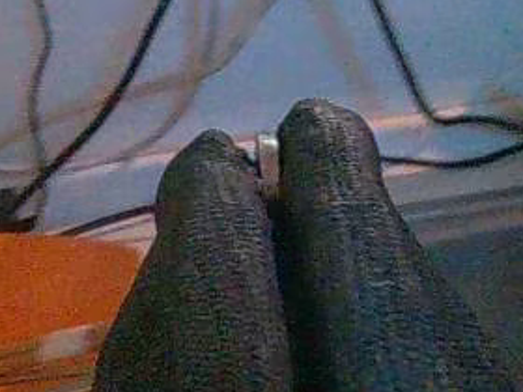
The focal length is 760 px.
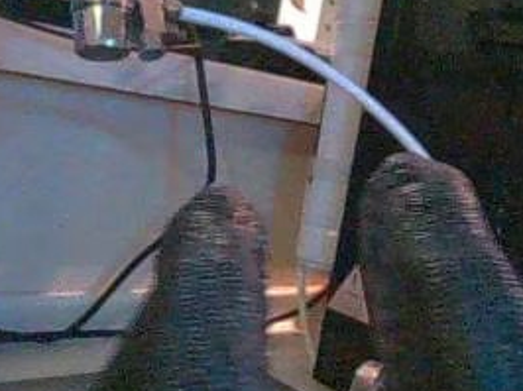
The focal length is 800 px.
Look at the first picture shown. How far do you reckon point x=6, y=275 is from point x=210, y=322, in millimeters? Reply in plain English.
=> It's about 360 mm.
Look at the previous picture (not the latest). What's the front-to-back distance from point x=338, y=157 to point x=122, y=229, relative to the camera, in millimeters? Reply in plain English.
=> Point x=122, y=229 is farther by 428 mm.
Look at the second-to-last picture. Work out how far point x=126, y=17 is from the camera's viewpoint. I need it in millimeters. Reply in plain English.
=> Point x=126, y=17 sits about 483 mm away.
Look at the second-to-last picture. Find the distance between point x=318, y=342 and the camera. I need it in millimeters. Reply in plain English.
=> Somewhere near 68 mm.
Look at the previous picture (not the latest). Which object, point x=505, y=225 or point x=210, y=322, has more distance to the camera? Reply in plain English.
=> The farther one is point x=505, y=225.
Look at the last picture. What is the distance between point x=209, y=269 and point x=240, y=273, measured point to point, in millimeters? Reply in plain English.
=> It's about 3 mm.
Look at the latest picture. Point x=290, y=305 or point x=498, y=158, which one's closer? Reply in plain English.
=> It's point x=498, y=158.
